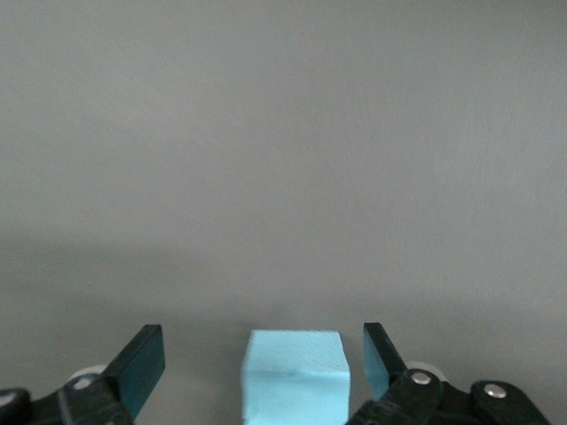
How far is the blue block near (294, 377) from where the picture was taken? [mm]
Answer: Looking through the camera, the blue block near (294, 377) is about 183 millimeters away.
I'm checking: the spot at pixel (170, 346) further than 500 millimeters from the camera? Yes or no?
Answer: No.
Need depth of the spot at pixel (305, 390) from the camera. [mm]
Answer: From where the picture was taken, the spot at pixel (305, 390) is about 183 millimeters away.
If I drew a straight line from the spot at pixel (138, 359) to the blue block near (294, 377), how long would it be? [mm]
Answer: The distance from the spot at pixel (138, 359) to the blue block near (294, 377) is 88 millimeters.
Tell me how far it is between the spot at pixel (112, 277) and the spot at pixel (170, 346). [mm]
Answer: The distance separating the spot at pixel (112, 277) and the spot at pixel (170, 346) is roughly 62 millimeters.
please estimate depth for the spot at pixel (508, 381)
[mm]
Answer: From the lens, the spot at pixel (508, 381) is about 232 millimeters away.
Quick one: the spot at pixel (112, 277) nearer the lens than the spot at pixel (138, 359)? Yes or no?
Answer: No.
